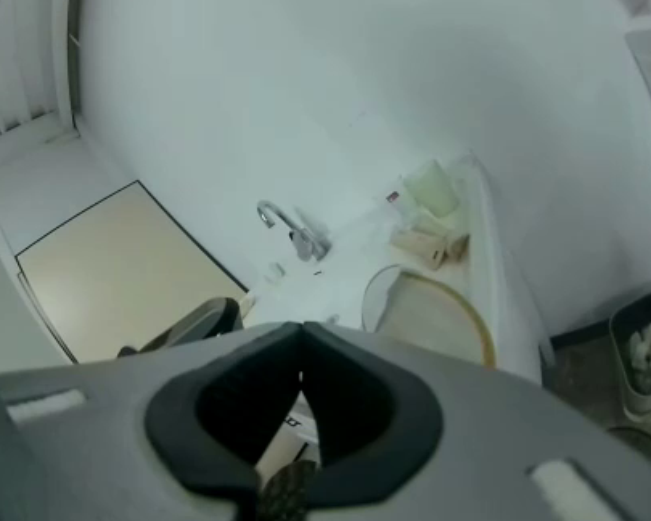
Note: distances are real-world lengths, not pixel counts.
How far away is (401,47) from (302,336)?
1.663 feet

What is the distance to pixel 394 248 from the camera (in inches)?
20.15

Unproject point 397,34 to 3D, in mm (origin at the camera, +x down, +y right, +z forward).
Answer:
(-406, 148, 323)

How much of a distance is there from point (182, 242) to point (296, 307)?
0.92 meters

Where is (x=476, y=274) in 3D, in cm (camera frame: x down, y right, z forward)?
(2.0, 16.1, 24.7)

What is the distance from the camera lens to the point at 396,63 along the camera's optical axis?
36.4 cm

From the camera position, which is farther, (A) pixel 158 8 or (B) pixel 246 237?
(B) pixel 246 237

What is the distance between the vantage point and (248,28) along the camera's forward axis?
0.40 meters

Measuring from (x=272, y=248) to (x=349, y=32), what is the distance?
2.544 ft

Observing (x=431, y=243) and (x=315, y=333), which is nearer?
(x=315, y=333)

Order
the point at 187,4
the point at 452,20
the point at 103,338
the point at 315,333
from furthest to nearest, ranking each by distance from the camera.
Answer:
the point at 103,338, the point at 187,4, the point at 452,20, the point at 315,333

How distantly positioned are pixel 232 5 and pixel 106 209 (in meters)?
1.35

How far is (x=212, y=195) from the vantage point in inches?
36.17

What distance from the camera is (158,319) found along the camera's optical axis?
3.637 ft

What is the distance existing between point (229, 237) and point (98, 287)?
0.78m

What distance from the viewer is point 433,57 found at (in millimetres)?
330

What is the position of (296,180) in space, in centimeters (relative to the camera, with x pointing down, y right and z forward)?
(-22.9, -8.3, 67.6)

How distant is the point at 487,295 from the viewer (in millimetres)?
218

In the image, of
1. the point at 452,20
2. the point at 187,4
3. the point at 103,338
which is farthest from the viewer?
the point at 103,338

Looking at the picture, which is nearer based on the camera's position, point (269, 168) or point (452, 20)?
point (452, 20)

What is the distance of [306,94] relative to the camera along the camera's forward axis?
0.48 meters

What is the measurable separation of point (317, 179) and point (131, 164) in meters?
1.34

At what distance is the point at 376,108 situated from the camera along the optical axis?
445 millimetres
